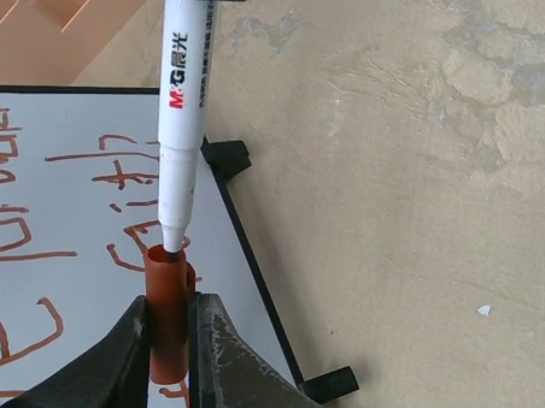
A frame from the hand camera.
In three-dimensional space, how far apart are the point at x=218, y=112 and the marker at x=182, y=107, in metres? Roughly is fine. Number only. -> 0.28
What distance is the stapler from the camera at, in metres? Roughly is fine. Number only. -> no stapler in this image
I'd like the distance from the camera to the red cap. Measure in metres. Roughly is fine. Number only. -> 0.13
